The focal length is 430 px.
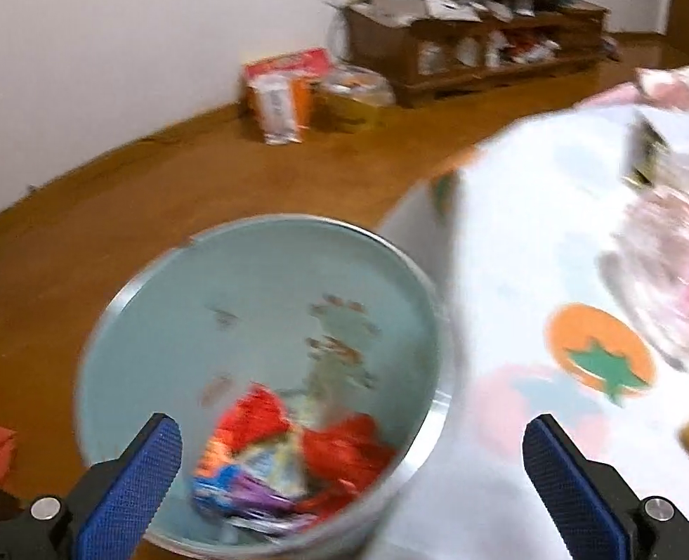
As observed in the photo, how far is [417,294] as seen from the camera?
0.248 m

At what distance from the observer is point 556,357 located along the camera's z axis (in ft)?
0.615

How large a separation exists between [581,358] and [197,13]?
1861mm

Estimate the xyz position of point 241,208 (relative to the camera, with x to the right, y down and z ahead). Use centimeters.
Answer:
(-32.9, -23.2, 135.9)

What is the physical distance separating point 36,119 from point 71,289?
84.9 centimetres

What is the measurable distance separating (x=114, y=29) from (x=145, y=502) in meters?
1.865

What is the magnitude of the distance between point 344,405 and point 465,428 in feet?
0.659

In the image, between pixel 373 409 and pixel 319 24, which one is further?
pixel 319 24

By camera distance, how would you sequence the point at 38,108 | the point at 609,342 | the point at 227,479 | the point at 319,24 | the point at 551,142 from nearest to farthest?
the point at 609,342, the point at 227,479, the point at 551,142, the point at 38,108, the point at 319,24

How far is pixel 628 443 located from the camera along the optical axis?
153 mm

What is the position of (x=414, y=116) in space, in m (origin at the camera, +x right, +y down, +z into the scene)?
(0.280, -0.668, 1.667)

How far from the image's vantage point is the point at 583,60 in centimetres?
201.4

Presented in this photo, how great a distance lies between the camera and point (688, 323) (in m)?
0.194

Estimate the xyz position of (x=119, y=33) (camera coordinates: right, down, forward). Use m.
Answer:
(-0.904, -1.000, 1.366)

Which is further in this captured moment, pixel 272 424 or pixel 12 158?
pixel 12 158

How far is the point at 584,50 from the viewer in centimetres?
196.2

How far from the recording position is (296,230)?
0.994ft

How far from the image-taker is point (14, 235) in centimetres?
146.4

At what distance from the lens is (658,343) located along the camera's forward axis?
187 mm

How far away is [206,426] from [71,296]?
110.3 centimetres

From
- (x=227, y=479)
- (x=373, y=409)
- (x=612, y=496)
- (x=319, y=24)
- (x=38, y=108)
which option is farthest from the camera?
(x=319, y=24)

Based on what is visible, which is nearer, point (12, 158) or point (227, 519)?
point (227, 519)

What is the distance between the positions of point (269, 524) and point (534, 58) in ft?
7.382
